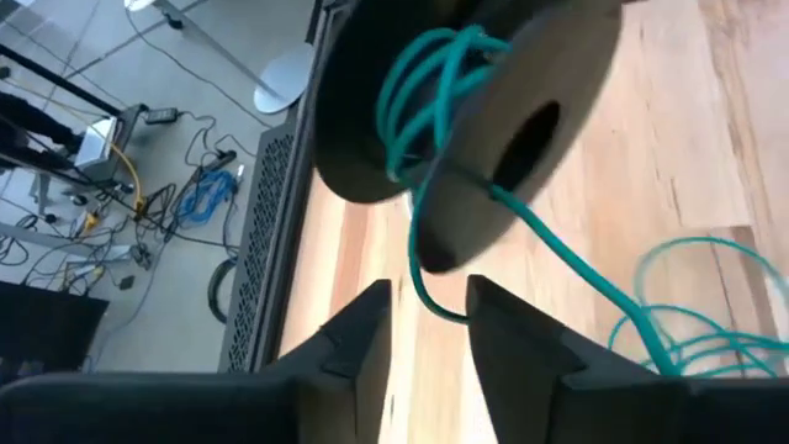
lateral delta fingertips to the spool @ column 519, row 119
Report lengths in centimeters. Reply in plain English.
Centering the tool tip on the spool @ column 519, row 119 calls for a sideways translation of 1.4 cm to the right.
